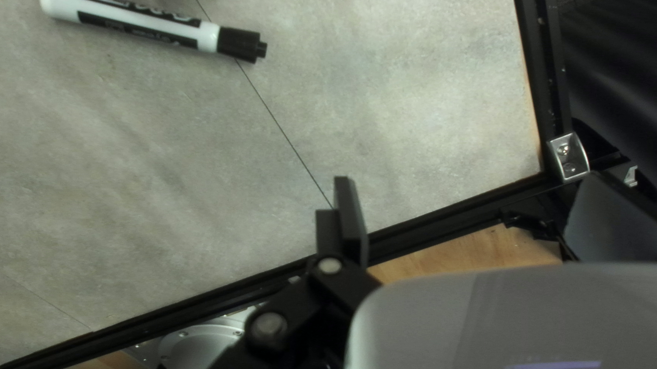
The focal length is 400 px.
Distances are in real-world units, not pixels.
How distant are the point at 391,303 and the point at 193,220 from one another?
26.1 centimetres

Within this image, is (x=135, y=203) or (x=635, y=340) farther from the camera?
(x=135, y=203)

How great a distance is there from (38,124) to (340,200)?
0.229 meters

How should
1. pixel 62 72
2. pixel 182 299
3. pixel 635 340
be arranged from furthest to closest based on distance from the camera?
pixel 182 299
pixel 62 72
pixel 635 340

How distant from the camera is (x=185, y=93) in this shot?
246 millimetres

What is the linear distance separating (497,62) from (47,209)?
33.2 cm

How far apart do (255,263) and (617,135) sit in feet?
1.024

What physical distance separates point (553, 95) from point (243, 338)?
0.867 ft

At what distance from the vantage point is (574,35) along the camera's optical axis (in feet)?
1.353

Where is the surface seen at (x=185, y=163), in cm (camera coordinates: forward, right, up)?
(27.7, -10.1, 1.5)

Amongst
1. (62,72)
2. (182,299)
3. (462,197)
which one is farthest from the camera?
(182,299)

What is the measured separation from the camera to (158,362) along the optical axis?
1.474 feet

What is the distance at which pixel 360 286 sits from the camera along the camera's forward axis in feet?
0.318

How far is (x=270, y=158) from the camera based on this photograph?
28.0cm

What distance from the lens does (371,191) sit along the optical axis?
0.304 metres

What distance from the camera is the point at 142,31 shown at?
0.208 meters

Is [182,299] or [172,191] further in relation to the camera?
[182,299]

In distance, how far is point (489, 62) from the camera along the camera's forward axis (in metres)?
0.250

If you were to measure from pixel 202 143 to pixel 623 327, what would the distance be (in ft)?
0.810

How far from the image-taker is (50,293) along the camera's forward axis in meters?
0.349

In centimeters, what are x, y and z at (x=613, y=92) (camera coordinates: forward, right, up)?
(33.4, 23.8, 7.7)

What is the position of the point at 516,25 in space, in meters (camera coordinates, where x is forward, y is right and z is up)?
(0.236, 0.111, 0.095)

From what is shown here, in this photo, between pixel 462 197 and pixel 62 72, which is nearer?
pixel 62 72
